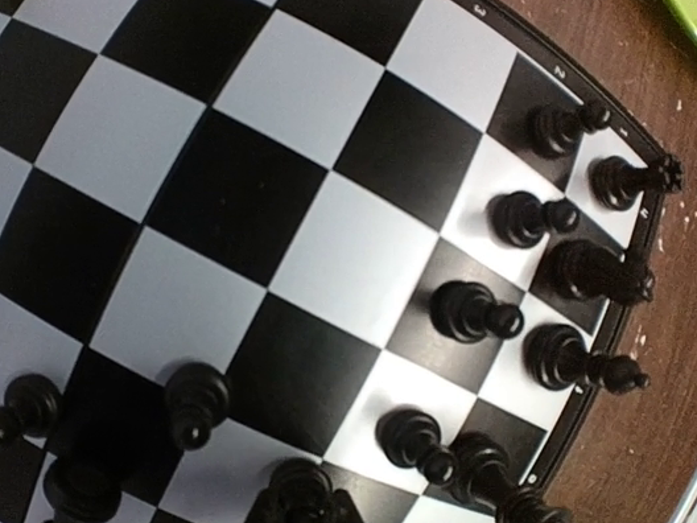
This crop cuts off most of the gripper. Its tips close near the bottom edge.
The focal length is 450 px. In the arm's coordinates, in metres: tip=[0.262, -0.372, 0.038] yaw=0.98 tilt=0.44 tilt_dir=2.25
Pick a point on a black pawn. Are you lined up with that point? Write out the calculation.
Black pawn: at (196, 390)
Spot straight below the gripper: (304, 509)
Error right in the picture ≈ -0.023 m
Error up in the picture ≈ 0.029 m
Picture right, in the arm's axes = (cos(yaw), sin(yaw)) = (cos(0.98), sin(0.98)) = (0.557, 0.830)
Picture up, in the arm's axes = (-sin(yaw), cos(yaw)) = (-0.830, 0.557)
Move = error right × picture right + error up × picture up = -0.023 × (0.557, 0.830) + 0.029 × (-0.830, 0.557) = (-0.037, -0.003) m
New position = tip + move = (0.262, -0.372) + (-0.037, -0.003) = (0.225, -0.375) m
Distance to move = √((-0.037)² + (-0.003)²) = 0.037 m
Lined up (within 0.02 m)? 0.037 ≥ 0.02, so no
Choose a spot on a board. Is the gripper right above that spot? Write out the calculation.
Board: at (227, 159)
Spot straight below the gripper: (304, 509)
Error right in the picture ≈ -0.017 m
Error up in the picture ≈ 0.080 m
Picture right, in the arm's axes = (cos(yaw), sin(yaw)) = (cos(0.98), sin(0.98)) = (0.557, 0.830)
Picture up, in the arm's axes = (-sin(yaw), cos(yaw)) = (-0.830, 0.557)
Move = error right × picture right + error up × picture up = -0.017 × (0.557, 0.830) + 0.080 × (-0.830, 0.557) = (-0.076, 0.030) m
New position = tip + move = (0.262, -0.372) + (-0.076, 0.030) = (0.186, -0.342) m
Distance to move = √((-0.076)² + 0.030²) = 0.082 m
Lined up (within 0.02 m)? 0.082 ≥ 0.02, so no
